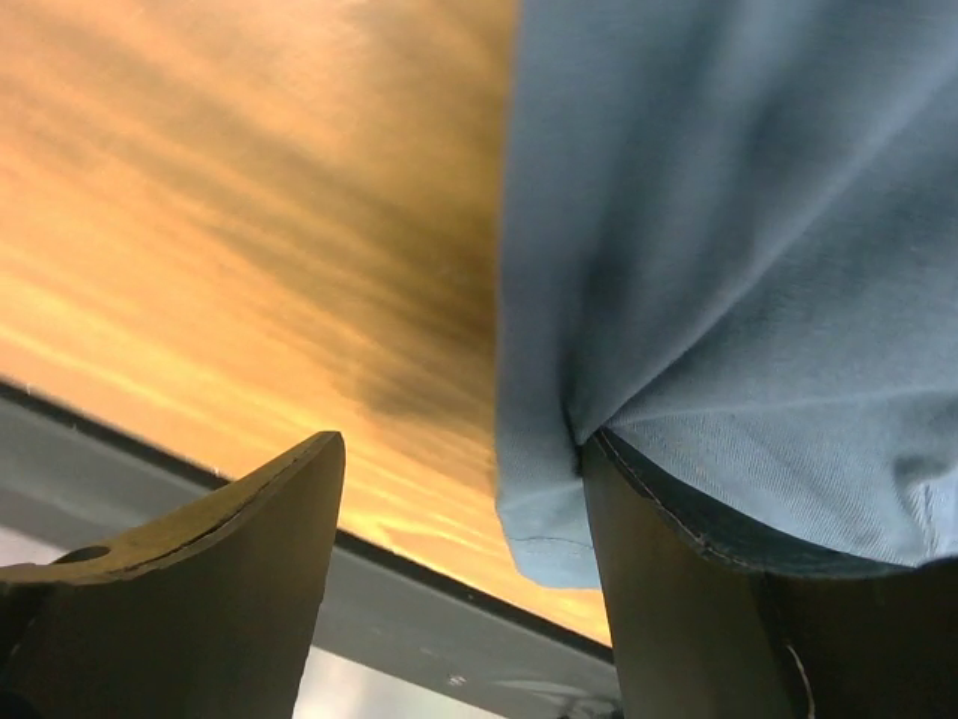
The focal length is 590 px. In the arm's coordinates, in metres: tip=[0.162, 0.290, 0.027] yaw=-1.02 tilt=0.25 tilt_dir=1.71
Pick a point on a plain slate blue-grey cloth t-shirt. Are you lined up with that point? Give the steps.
Plain slate blue-grey cloth t-shirt: pixel (729, 270)
Where the gripper would land: (467, 421)
Error right in the picture ≈ 0.051 m
Error up in the picture ≈ 0.054 m
Picture right, in the arm's axes = (cos(yaw), sin(yaw)) = (cos(-1.02), sin(-1.02)) = (0.523, -0.852)
Picture up, in the arm's axes = (-sin(yaw), cos(yaw)) = (0.852, 0.523)
Move = error right × picture right + error up × picture up = 0.051 × (0.523, -0.852) + 0.054 × (0.852, 0.523) = (0.073, -0.015) m
New position = tip + move = (0.162, 0.290) + (0.073, -0.015) = (0.235, 0.275) m
Length of the move = √(0.073² + (-0.015)²) = 0.075 m
Lined up (within 0.02 m)? 0.075 ≥ 0.02, so no
